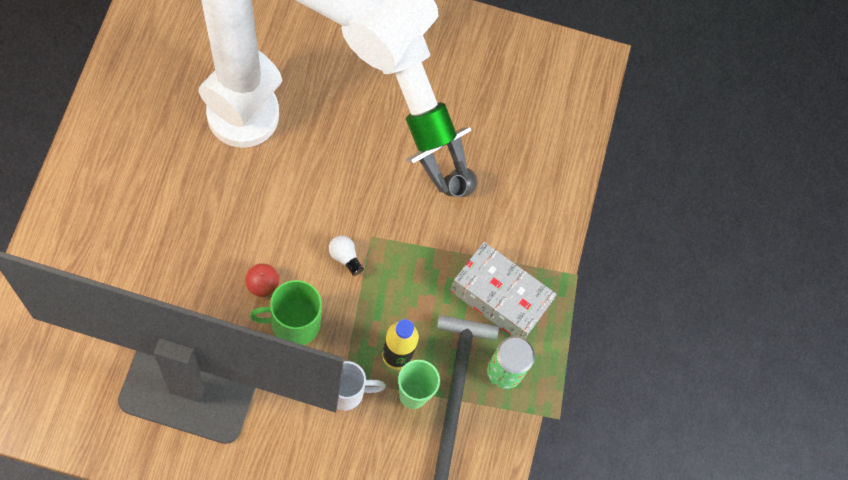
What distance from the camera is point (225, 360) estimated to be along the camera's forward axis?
6.347 feet

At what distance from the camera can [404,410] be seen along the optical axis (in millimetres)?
2202

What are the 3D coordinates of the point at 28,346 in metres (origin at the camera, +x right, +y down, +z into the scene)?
(-0.694, 0.187, 2.177)

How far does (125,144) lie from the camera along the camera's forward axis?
232.6 centimetres

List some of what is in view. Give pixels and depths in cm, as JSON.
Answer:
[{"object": "hammer", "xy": [457, 383], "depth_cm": 220.2}, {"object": "cup", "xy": [417, 383], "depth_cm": 221.7}]

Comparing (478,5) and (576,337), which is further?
(576,337)

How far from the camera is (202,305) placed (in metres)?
2.23

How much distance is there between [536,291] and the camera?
223.4 cm

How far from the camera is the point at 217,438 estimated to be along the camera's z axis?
7.031 ft

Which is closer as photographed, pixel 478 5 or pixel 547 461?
pixel 478 5

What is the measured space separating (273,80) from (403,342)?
537mm

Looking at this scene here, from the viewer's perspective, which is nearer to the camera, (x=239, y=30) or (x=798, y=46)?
(x=239, y=30)

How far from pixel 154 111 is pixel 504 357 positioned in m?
0.82

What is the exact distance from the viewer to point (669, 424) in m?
3.14

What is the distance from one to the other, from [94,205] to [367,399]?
2.024ft

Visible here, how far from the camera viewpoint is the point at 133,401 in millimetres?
2151

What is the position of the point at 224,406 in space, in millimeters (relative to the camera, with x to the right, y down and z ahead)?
(-348, 290, 2163)

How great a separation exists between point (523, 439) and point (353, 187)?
1.856 ft
